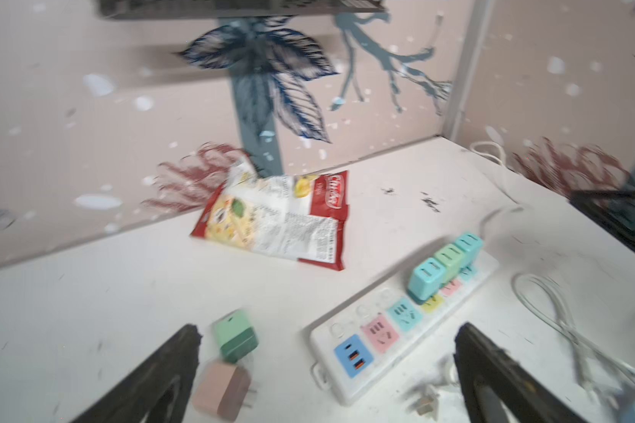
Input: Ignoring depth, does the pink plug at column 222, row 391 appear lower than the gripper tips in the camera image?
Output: yes
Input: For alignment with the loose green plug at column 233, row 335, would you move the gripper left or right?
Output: left
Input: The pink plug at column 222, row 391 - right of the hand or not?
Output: no
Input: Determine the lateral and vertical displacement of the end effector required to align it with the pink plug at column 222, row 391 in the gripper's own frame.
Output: left by 105 mm / down by 210 mm
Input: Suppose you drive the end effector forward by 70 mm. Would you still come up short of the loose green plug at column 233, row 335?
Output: yes
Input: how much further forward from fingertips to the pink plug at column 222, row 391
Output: roughly 91 mm
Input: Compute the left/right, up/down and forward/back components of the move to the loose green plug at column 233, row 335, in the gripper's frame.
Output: left by 109 mm / down by 203 mm / forward by 145 mm
